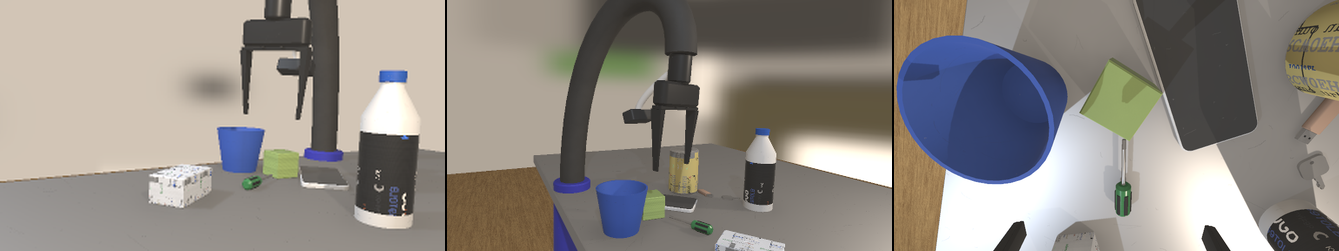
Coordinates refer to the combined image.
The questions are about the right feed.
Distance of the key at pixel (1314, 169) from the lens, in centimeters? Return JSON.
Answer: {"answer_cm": 20.2}
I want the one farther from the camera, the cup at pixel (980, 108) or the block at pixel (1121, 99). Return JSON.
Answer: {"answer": "cup"}
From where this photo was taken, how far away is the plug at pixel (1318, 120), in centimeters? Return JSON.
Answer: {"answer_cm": 17.8}
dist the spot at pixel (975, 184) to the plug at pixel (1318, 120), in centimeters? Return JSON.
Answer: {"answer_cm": 36.0}
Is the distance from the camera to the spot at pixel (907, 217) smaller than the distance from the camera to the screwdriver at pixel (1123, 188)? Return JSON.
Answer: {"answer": false}
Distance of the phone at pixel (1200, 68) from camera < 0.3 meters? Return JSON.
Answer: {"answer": true}
